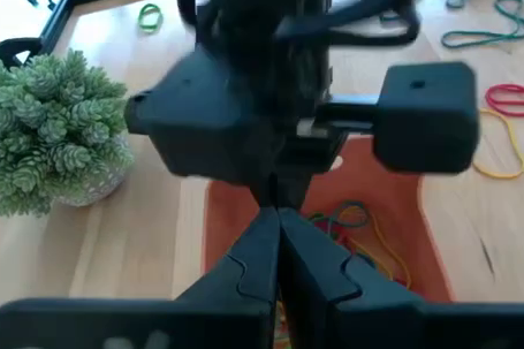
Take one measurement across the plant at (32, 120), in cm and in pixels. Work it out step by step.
Physical size ≈ 12.5 cm
Opposite edges: (27, 63), (41, 213)
Apparent size = √((41 - 27)² + (213 - 63)²) = 151 px
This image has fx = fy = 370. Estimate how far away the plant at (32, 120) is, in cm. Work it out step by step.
Depth = focal length · physical size / apparent size = 370 · 12.5 / 151 = 30.6 cm
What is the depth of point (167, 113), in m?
0.139
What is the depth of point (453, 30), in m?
0.418
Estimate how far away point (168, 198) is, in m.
0.359
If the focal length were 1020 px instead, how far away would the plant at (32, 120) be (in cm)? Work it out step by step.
Depth = focal length · physical size / apparent size = 1020 · 12.5 / 151 = 84.4 cm
